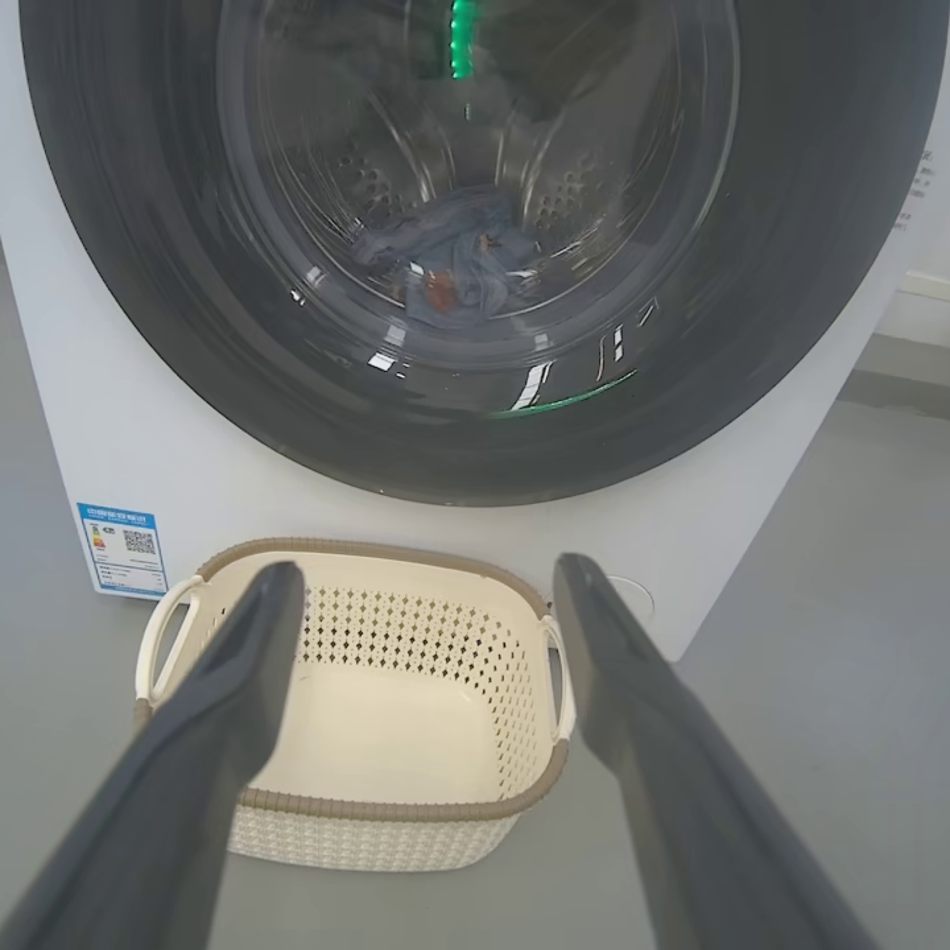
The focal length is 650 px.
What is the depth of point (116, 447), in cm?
49.5
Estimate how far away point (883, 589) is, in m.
0.816
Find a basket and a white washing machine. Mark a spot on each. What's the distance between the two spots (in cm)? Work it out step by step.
Basket: pixel (403, 776), depth ≈ 52.8 cm
White washing machine: pixel (421, 298), depth ≈ 50.5 cm
Difference across the image ≈ 38.5 cm
Depth difference = 52.8 - 50.5 = 2.3 cm
Straight-line distance = √(difference across the image² + depth difference²) = √(38.5² + 2.3²) = 38.6 cm
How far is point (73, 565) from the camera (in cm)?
63.5
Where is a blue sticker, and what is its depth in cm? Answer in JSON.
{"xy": [122, 538], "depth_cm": 55.4}
